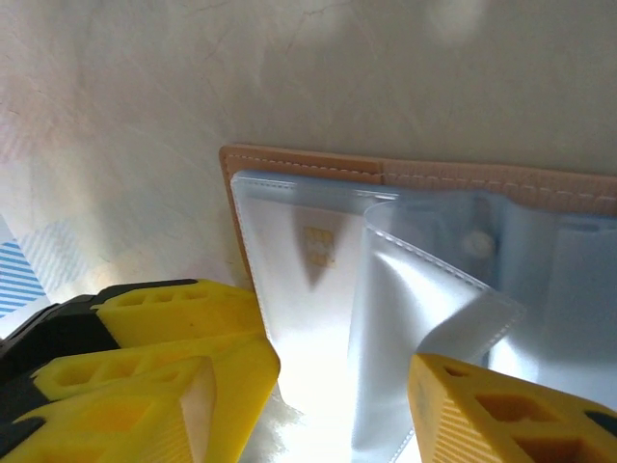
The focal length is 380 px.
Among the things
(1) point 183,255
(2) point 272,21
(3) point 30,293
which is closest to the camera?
(2) point 272,21

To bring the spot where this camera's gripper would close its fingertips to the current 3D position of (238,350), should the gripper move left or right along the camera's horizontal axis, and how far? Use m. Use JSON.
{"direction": "left", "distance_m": 0.020}

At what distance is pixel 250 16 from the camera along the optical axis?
0.094m

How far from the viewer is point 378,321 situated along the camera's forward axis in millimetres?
91

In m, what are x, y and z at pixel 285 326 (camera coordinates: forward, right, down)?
(0.123, -0.006, 0.030)

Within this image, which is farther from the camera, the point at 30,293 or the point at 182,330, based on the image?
the point at 30,293

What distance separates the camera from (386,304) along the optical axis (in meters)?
0.087

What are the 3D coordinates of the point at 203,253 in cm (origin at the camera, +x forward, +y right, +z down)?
(16.2, -4.3, 0.9)

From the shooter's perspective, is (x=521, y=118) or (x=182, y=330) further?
(x=182, y=330)

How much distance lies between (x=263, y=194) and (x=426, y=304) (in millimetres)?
52

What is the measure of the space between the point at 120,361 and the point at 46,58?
14.6 cm

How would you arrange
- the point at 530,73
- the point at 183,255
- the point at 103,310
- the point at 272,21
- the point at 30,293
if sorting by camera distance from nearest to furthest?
the point at 530,73 → the point at 272,21 → the point at 103,310 → the point at 183,255 → the point at 30,293

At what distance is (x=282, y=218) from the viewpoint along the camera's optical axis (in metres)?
0.102

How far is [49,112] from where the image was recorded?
19.6cm

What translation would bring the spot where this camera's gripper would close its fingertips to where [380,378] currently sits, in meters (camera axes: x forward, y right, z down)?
(0.007, 0.019, 0.004)

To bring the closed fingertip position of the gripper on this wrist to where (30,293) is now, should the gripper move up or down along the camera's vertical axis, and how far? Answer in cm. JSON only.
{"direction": "down", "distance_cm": 4.2}

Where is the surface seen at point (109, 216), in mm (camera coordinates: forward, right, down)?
(209, -108, -9)

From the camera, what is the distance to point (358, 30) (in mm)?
79

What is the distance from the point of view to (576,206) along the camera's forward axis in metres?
0.069

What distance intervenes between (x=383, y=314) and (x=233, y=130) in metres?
0.070

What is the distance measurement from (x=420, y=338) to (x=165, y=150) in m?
0.113

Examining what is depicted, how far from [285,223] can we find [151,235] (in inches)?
4.32

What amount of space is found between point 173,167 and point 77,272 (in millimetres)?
214

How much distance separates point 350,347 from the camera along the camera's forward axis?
0.340 feet

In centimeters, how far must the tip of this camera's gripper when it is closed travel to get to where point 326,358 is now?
2.8

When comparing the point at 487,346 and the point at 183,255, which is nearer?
the point at 487,346

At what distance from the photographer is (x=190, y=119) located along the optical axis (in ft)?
0.415
